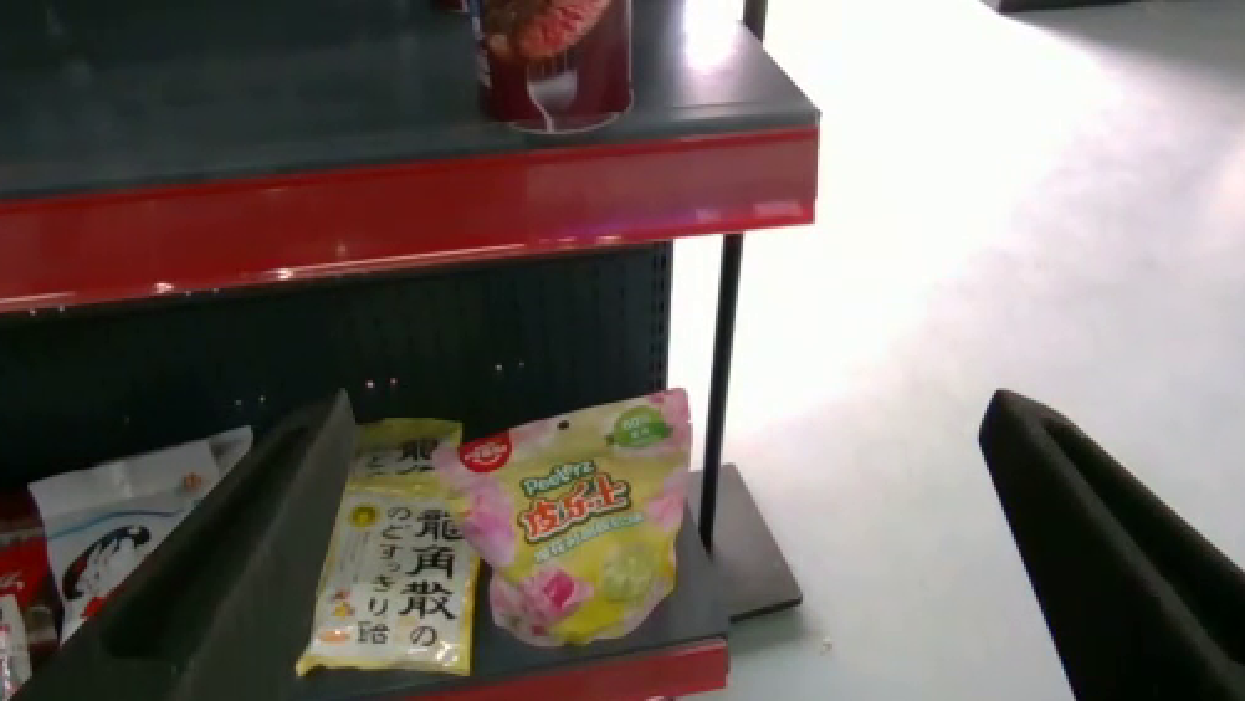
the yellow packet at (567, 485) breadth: 15 cm
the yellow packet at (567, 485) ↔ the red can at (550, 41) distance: 31 cm
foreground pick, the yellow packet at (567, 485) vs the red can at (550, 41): the red can
